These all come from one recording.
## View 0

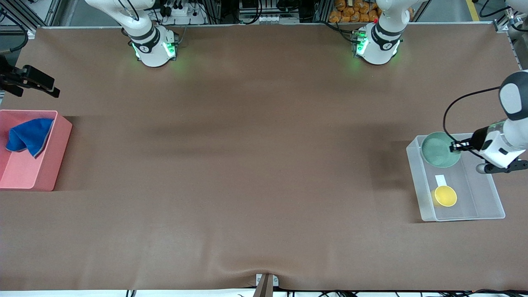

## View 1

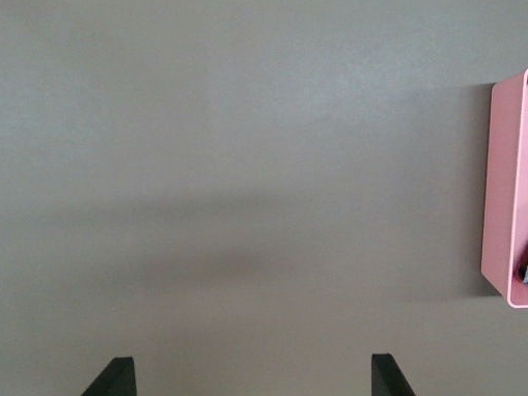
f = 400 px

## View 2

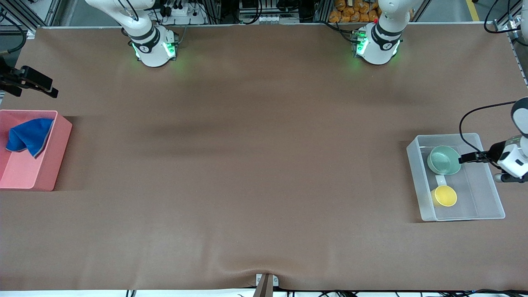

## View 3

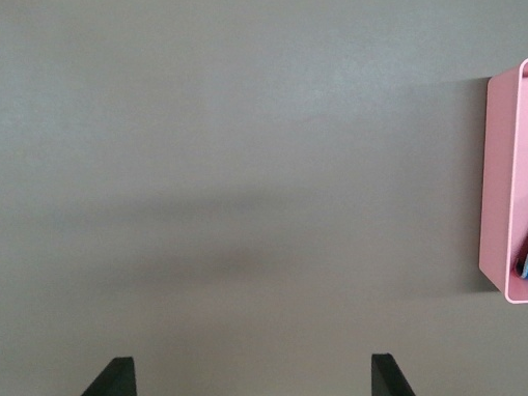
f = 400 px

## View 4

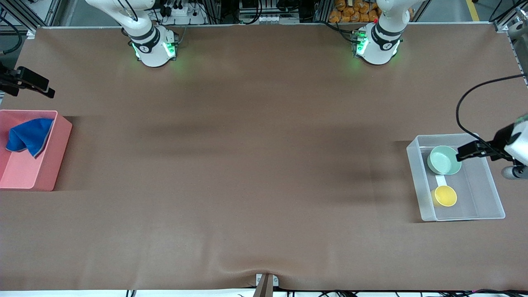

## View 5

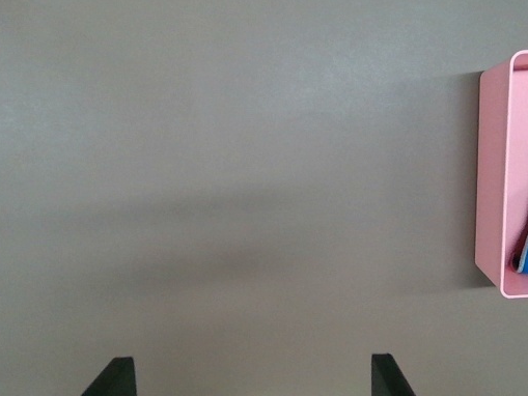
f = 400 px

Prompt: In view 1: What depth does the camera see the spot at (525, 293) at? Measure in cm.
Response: 56.1 centimeters

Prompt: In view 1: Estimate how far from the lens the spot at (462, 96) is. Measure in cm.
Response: 58.8 centimeters

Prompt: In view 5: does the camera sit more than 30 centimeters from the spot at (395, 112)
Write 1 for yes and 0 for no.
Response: 1

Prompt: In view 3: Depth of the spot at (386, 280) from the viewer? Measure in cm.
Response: 64.0 centimeters

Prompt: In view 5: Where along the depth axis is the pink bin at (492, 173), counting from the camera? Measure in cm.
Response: 54.8 centimeters

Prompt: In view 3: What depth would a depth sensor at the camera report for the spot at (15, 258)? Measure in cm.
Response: 68.1 centimeters

